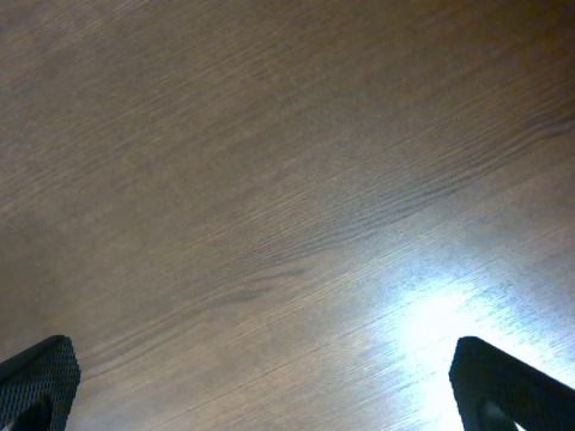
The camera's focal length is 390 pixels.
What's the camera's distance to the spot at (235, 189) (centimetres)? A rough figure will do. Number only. 35
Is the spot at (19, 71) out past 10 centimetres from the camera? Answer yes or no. Yes
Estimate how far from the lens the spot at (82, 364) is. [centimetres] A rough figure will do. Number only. 35
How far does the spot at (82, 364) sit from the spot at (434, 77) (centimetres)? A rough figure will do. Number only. 42
